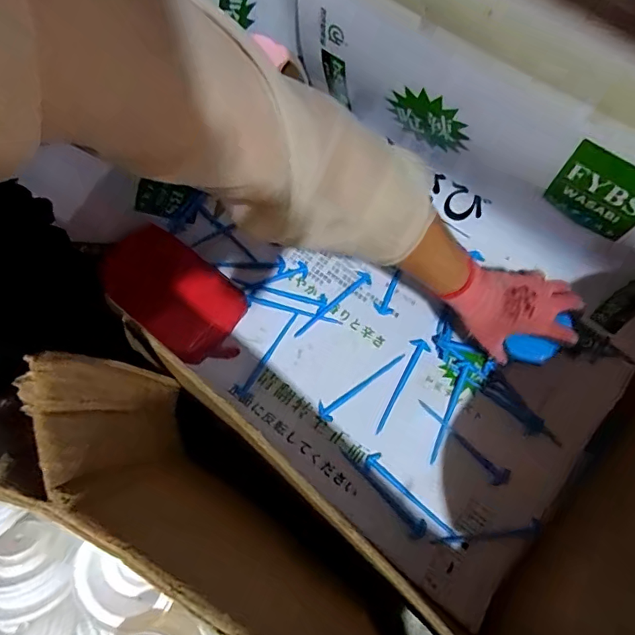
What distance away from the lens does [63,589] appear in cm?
33.7

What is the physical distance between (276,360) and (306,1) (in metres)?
0.422

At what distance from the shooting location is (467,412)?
1.983ft

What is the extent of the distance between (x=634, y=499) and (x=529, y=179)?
1.279ft

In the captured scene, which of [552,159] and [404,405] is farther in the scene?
[404,405]

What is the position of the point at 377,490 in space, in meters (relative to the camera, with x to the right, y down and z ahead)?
(0.074, 0.213, 0.588)

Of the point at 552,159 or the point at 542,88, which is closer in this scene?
the point at 542,88

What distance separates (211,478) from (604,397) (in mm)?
484

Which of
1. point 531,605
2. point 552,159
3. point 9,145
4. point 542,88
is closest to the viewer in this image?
point 9,145

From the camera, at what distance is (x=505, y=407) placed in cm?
60.6

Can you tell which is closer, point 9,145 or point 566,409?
point 9,145

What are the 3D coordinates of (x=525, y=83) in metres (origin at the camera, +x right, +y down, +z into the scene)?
(0.197, -0.222, 0.451)

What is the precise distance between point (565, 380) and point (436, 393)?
16.5 centimetres

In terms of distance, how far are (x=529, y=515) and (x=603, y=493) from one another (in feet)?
0.309

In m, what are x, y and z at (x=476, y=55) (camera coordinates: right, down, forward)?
(0.154, -0.255, 0.463)

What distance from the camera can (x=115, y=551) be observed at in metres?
0.214

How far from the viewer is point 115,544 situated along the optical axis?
21.4 centimetres

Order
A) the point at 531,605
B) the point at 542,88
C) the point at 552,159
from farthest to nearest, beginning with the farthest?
1. the point at 531,605
2. the point at 552,159
3. the point at 542,88

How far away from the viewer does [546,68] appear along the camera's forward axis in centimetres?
43.5

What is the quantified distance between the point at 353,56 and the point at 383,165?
25.1 cm

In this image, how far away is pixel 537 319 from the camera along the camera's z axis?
51.3cm

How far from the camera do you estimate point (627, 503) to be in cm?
55.7

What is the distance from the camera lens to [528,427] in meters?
0.599
